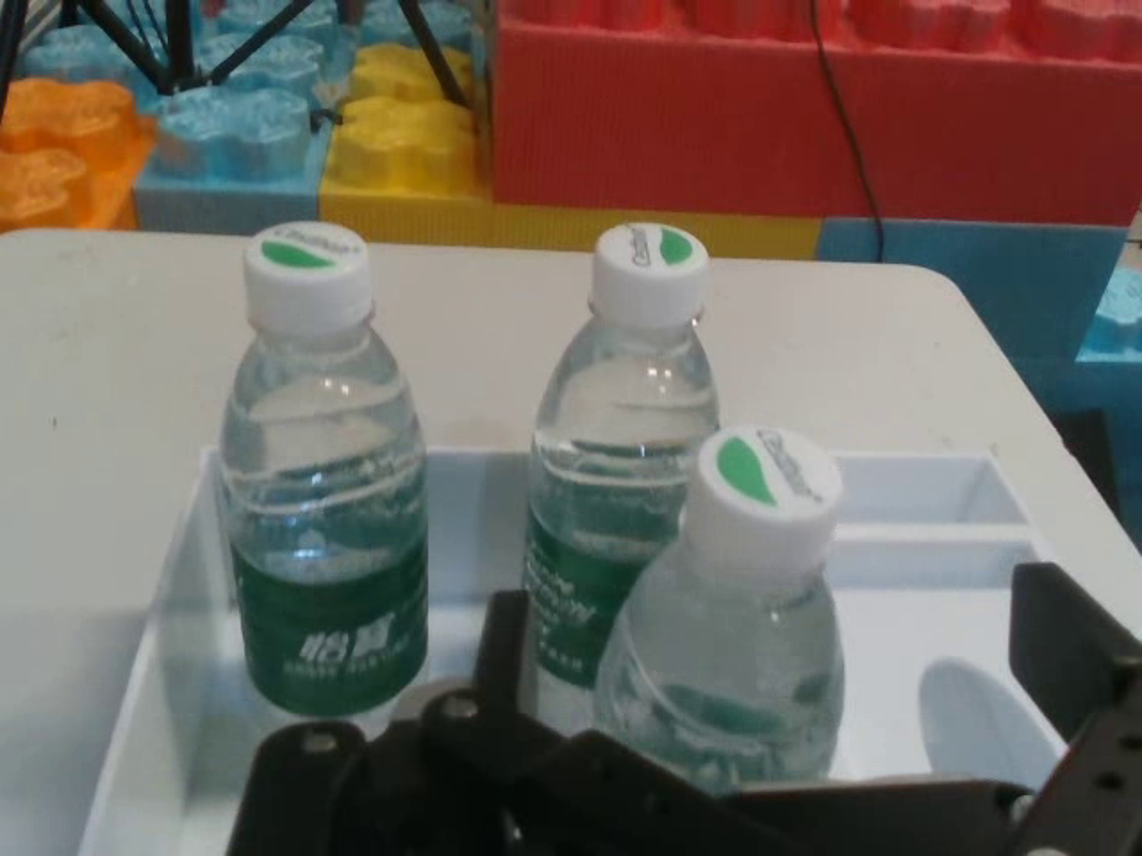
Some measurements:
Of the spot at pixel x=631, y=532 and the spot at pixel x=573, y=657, the spot at pixel x=573, y=657 is lower.
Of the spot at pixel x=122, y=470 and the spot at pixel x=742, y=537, the spot at pixel x=122, y=470 is lower.
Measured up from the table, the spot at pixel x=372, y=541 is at 4 in.
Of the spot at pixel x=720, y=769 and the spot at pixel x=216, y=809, the spot at pixel x=216, y=809 is lower.
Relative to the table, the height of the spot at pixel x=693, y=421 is 6 in.
